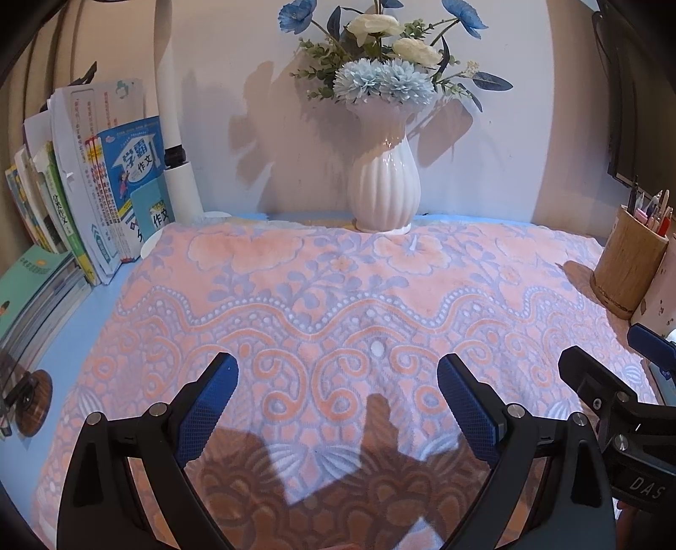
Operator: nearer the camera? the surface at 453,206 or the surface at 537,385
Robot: surface at 537,385
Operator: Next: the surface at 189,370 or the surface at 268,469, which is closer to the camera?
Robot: surface at 268,469
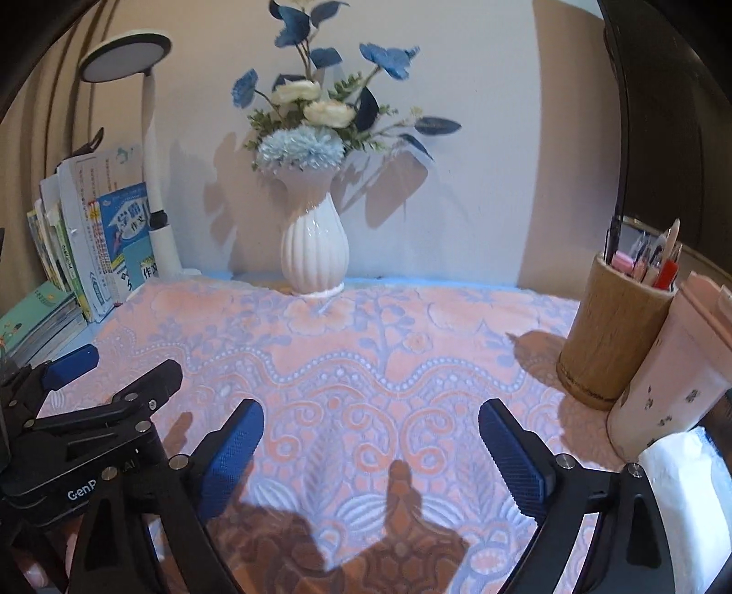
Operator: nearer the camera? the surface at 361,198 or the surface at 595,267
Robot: surface at 595,267
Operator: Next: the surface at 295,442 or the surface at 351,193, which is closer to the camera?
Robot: surface at 295,442
